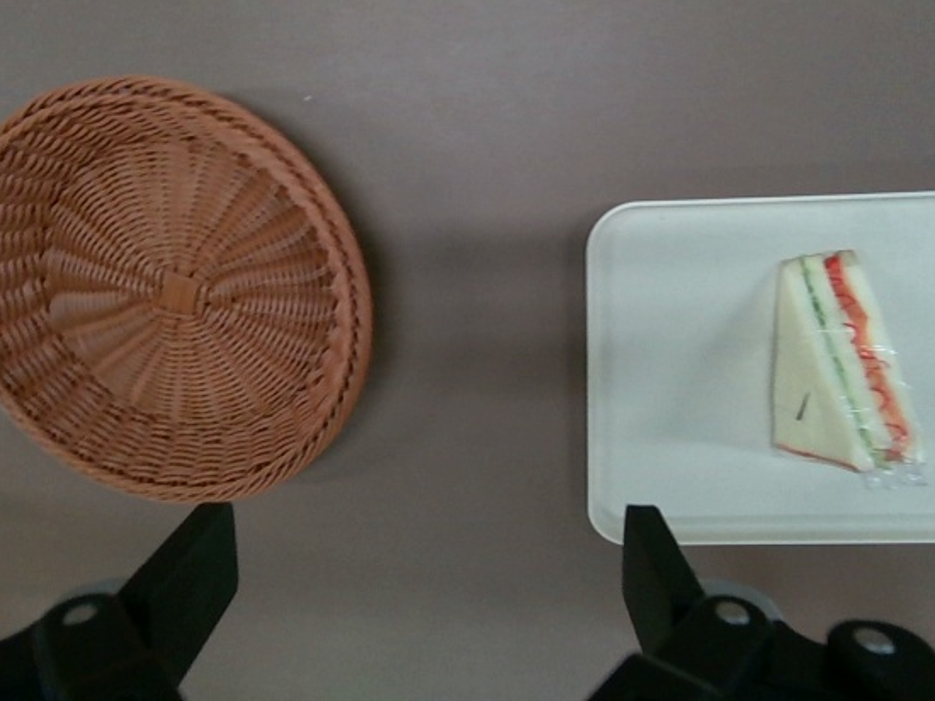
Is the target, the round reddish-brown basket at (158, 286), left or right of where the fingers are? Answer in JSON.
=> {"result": "left"}
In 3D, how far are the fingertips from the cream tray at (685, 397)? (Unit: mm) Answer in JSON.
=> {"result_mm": 360}
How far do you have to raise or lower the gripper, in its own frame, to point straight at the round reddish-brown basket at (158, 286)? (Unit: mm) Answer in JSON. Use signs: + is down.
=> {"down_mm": -11}
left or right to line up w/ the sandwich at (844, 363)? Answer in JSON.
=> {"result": "right"}
